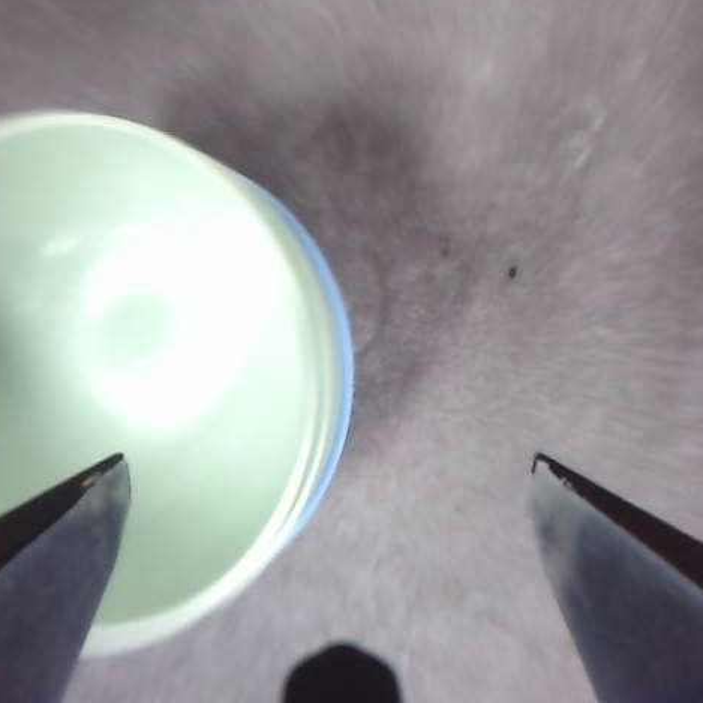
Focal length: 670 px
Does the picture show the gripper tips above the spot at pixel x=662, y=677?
Yes
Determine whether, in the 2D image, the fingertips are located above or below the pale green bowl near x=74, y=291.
Below
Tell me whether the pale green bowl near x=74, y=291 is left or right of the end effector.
Left
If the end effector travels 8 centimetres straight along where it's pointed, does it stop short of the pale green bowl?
Yes
